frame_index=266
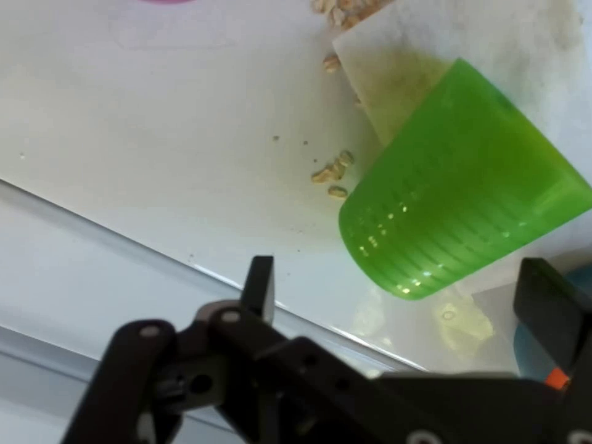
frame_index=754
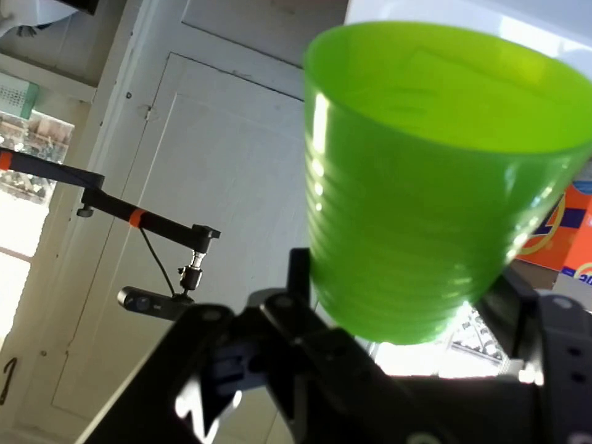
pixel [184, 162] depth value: 1.357m
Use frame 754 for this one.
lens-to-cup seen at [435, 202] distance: 0.096m
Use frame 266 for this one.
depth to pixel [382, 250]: 0.181m
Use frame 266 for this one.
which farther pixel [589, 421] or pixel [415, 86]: pixel [415, 86]
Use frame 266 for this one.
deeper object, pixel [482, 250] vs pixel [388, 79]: pixel [388, 79]
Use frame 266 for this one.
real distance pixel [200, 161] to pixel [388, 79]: 0.096m
